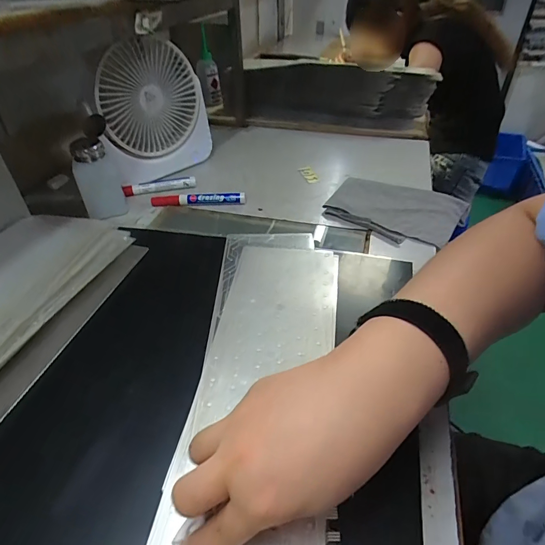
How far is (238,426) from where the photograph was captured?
0.667 feet

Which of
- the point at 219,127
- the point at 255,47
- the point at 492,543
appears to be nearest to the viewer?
the point at 492,543

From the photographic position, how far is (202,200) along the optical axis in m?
0.55

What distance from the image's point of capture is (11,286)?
363mm

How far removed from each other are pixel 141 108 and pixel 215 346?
41.2 cm

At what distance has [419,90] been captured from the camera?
0.78 metres

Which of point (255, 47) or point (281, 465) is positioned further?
point (255, 47)

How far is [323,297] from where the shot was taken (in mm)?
389

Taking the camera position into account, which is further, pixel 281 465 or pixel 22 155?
pixel 22 155

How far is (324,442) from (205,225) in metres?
0.38

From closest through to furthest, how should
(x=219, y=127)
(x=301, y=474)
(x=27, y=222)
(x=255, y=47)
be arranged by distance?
(x=301, y=474) → (x=27, y=222) → (x=219, y=127) → (x=255, y=47)

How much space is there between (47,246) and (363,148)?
617 millimetres

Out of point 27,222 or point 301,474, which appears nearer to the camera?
point 301,474

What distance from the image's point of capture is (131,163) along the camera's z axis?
57.6 centimetres

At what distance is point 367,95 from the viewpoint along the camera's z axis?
781mm

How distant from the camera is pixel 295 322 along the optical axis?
361 millimetres

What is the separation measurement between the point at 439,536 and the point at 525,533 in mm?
235

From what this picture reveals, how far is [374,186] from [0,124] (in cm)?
59.5

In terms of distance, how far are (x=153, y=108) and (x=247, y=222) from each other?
24.0cm

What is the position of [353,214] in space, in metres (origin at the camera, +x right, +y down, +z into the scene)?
(0.113, -0.080, 0.511)

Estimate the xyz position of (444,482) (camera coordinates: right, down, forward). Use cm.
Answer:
(11.7, 14.3, 25.0)

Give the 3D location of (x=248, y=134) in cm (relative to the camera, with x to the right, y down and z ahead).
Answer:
(-5.0, -29.4, 78.4)

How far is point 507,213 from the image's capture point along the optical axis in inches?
12.52
